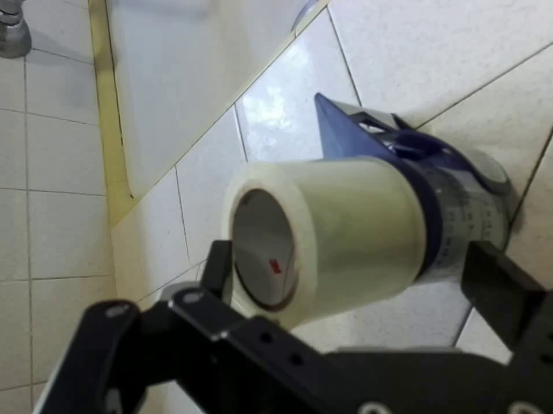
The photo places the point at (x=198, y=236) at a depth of 14.8 in.
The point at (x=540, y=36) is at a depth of 6.9 in.
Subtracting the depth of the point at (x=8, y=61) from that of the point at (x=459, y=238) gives -15.3 in.
